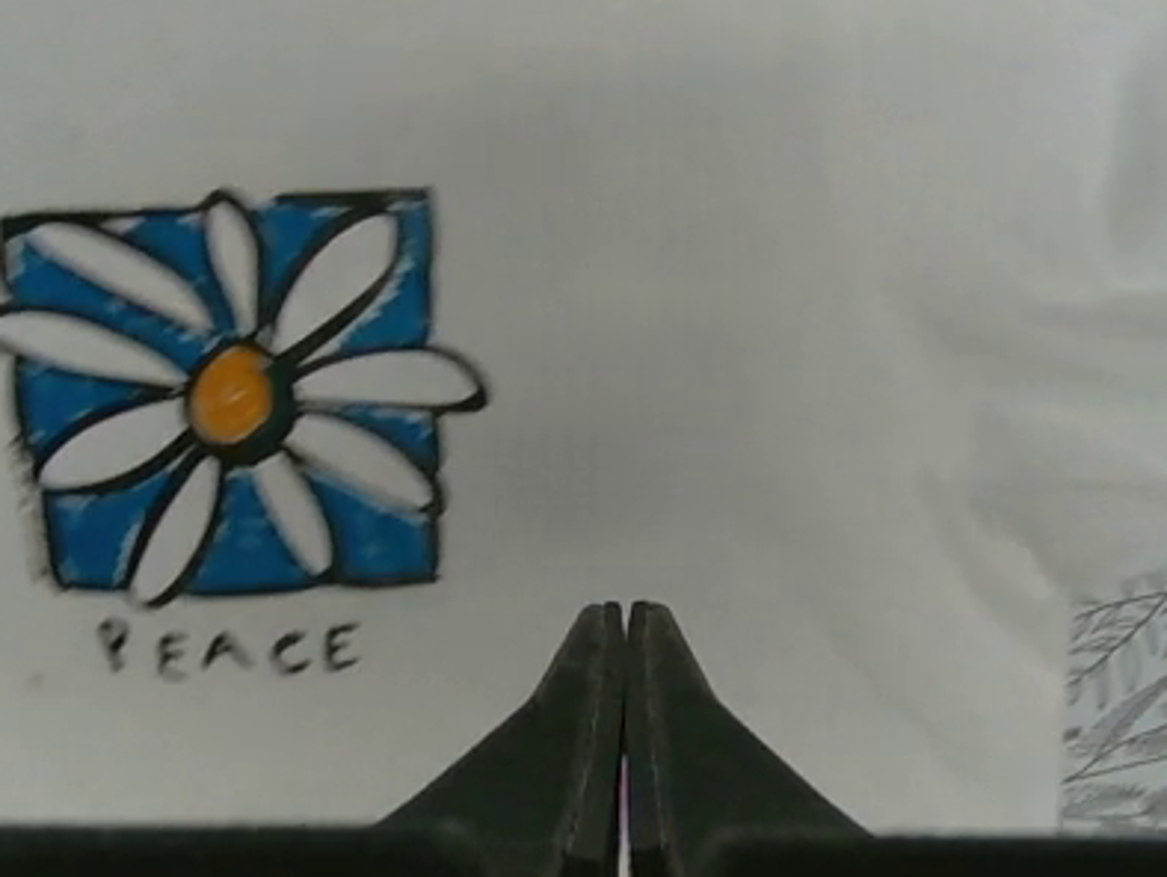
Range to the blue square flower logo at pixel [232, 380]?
about 20.0 cm

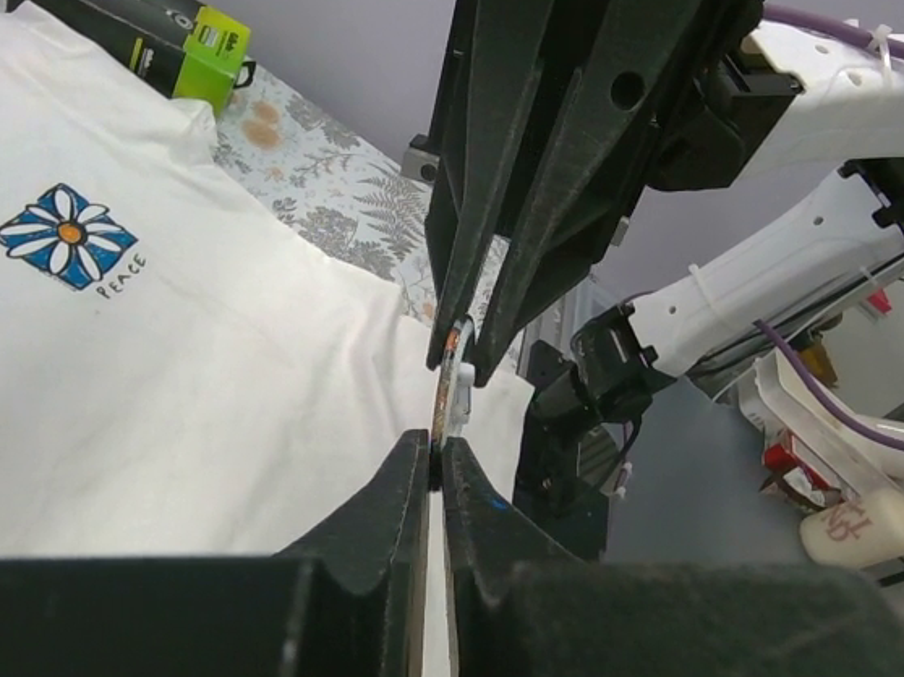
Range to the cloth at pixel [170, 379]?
about 43.9 cm

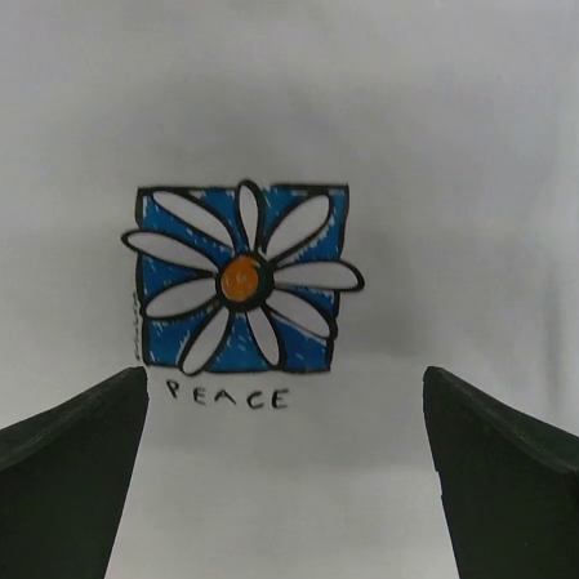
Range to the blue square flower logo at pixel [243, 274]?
about 18.3 cm

